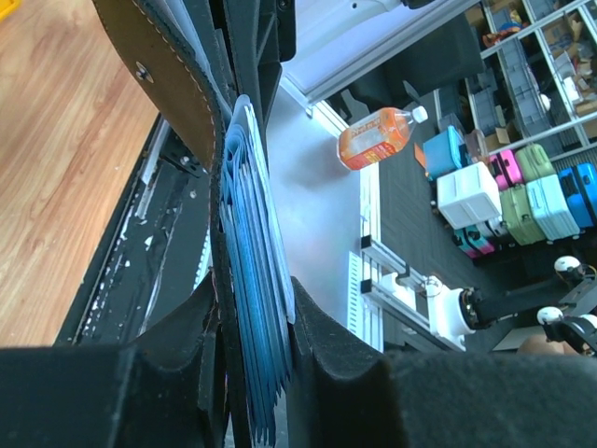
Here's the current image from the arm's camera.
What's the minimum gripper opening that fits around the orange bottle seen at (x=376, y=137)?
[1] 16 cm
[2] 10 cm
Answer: [2]
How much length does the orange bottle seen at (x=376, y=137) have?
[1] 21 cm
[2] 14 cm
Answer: [1]
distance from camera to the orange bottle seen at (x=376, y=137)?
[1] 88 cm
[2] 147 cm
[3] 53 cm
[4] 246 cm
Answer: [1]
